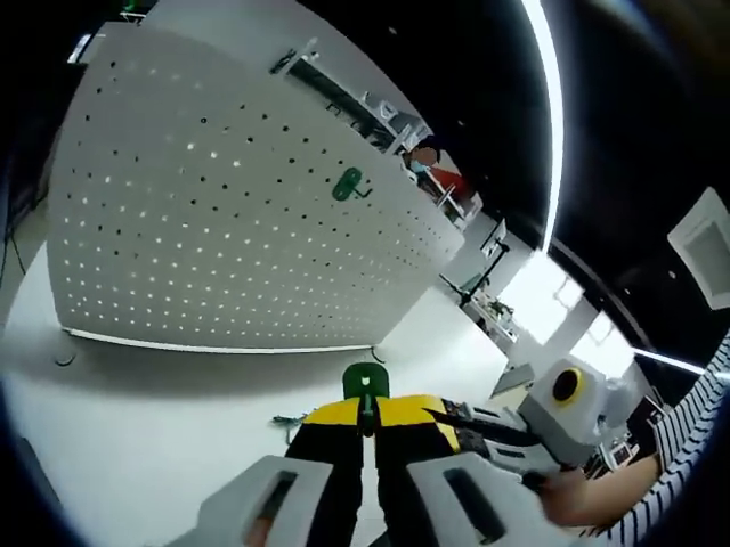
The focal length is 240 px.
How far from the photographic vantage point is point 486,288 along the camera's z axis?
470.7 centimetres

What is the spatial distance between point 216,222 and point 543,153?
3.490m

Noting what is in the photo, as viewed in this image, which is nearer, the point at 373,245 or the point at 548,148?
the point at 373,245

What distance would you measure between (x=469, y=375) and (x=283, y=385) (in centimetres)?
80.4

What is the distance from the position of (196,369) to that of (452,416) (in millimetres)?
339

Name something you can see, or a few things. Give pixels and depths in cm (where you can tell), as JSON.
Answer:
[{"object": "white perforated mounting plate", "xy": [205, 217], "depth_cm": 20.0}, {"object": "white table", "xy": [137, 433]}, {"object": "striped sleeve", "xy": [684, 445]}]

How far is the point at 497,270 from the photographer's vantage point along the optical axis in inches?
187.31

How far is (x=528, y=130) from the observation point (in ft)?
6.388

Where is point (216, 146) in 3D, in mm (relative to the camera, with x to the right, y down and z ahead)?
(-137, -126, 162)

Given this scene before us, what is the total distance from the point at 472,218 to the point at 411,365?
15.364 ft

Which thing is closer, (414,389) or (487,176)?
(414,389)

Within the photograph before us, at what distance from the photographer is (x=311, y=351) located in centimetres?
48.2

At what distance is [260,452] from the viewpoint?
0.787ft

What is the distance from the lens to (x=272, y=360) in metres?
0.392

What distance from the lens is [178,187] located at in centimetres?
16.2

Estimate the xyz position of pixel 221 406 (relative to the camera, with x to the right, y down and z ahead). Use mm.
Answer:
(-200, 169, 260)

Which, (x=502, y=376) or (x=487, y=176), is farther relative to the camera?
(x=487, y=176)

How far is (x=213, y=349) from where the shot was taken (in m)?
0.321
